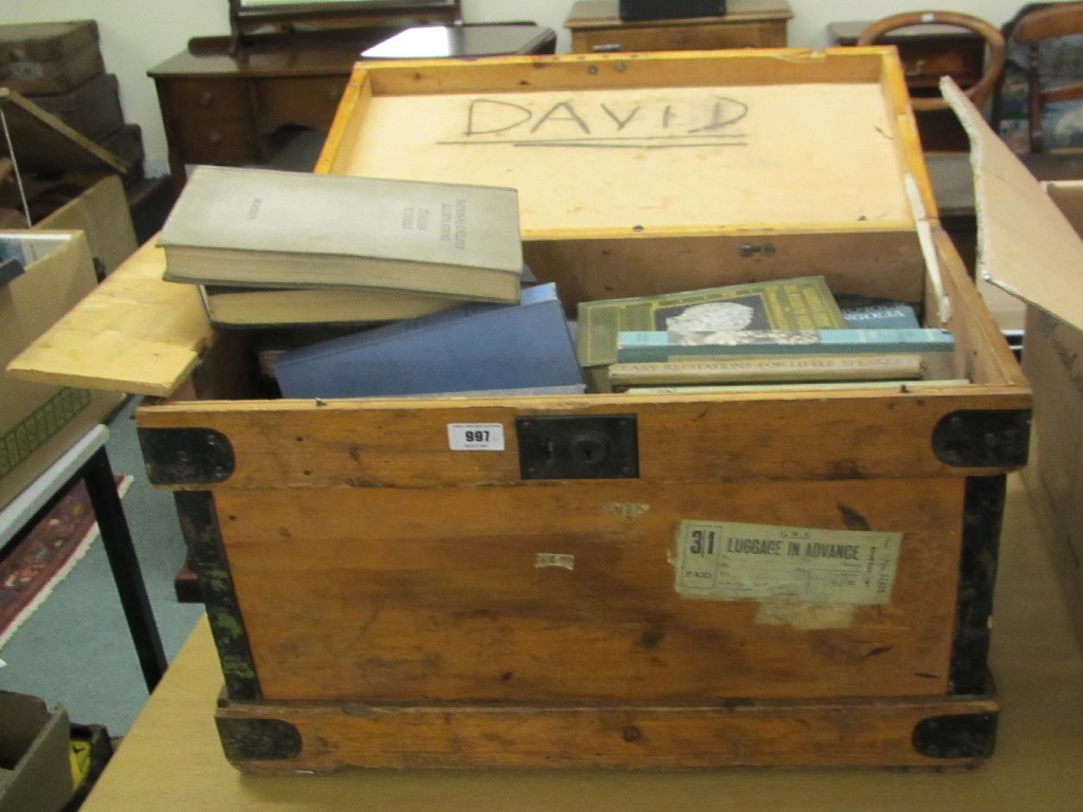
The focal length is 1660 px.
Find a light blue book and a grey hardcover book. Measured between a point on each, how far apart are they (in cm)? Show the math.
Light blue book: pixel (776, 342), depth ≈ 111.0 cm
Grey hardcover book: pixel (344, 234), depth ≈ 112.6 cm
Difference in the image plane ≈ 30.1 cm
Depth difference = 112.6 − 111.0 = 1.6 cm
Distance = √(difference in the image plane² + depth difference²) = √(30.1² + 1.6²) = 30.1 cm
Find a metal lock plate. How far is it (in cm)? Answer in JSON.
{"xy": [577, 447], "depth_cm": 102.4}
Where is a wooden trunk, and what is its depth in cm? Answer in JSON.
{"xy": [577, 554], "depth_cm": 106.6}
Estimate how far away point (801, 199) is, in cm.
134.1
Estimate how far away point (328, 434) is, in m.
1.03
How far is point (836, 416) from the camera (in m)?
1.01
